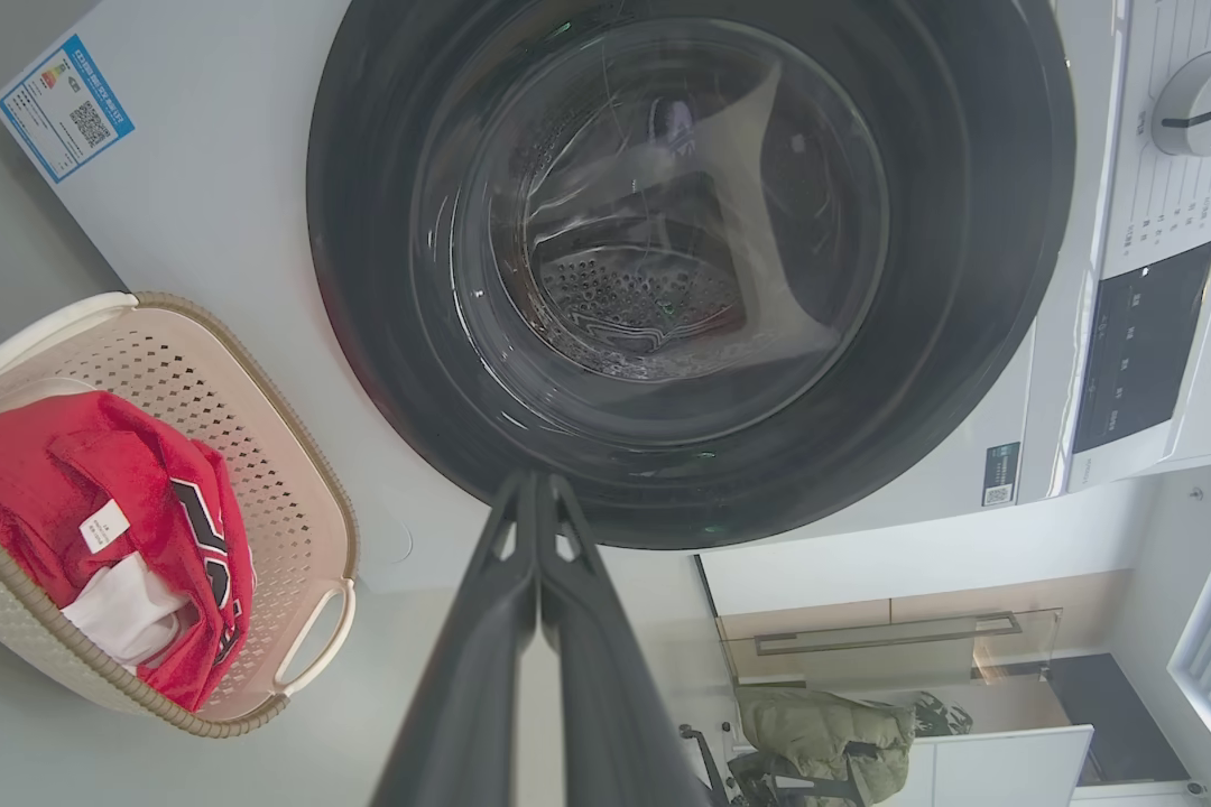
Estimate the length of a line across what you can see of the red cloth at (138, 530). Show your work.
Actual size ≈ 20.0 cm
Endpoints: (3, 413), (247, 625)
Size in the image = √((247 - 3)² + (625 - 413)²) = 323 px
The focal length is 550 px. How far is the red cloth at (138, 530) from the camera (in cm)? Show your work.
Depth = focal length · actual size / size in the image = 550 · 20.0 / 323 = 34.1 cm
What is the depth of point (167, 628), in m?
0.35
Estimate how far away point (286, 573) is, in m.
0.45
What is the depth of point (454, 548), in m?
0.56
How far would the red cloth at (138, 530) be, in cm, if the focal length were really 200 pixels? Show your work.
Depth = focal length · actual size / size in the image = 200 · 20.0 / 323 = 12.4 cm
